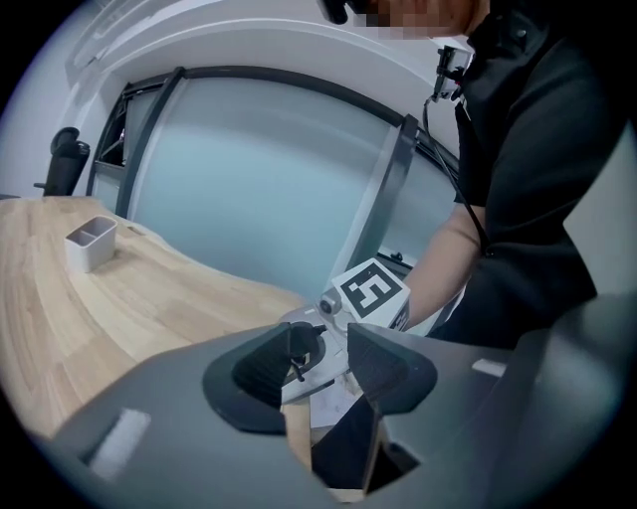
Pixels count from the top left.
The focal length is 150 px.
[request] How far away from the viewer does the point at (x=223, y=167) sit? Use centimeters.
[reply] approx. 70.8 centimeters
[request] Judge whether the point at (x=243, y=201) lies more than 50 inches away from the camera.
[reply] no
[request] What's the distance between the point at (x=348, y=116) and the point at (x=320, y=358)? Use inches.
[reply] approx. 43.0 inches
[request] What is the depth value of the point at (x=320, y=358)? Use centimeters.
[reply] approx. 14.0 centimeters
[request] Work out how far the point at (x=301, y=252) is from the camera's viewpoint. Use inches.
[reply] approx. 32.7 inches
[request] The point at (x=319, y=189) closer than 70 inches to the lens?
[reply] yes
